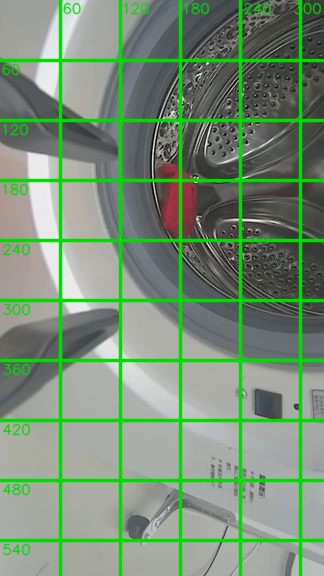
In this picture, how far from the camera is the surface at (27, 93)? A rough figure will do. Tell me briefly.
Somewhere near 0.07 m.
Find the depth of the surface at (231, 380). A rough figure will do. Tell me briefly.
Roughly 0.31 m from the viewpoint.
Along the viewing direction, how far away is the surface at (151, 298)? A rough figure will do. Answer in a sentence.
I'd estimate 0.33 m.
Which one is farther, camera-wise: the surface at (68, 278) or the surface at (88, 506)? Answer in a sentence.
It's the surface at (88, 506).
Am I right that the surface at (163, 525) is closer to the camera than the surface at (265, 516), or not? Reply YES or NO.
NO
